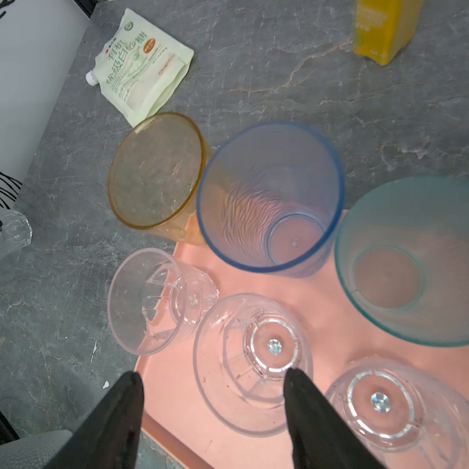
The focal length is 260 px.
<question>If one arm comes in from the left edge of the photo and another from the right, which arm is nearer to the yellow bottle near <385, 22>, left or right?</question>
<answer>right</answer>
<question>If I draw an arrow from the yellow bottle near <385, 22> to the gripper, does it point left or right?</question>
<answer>left</answer>
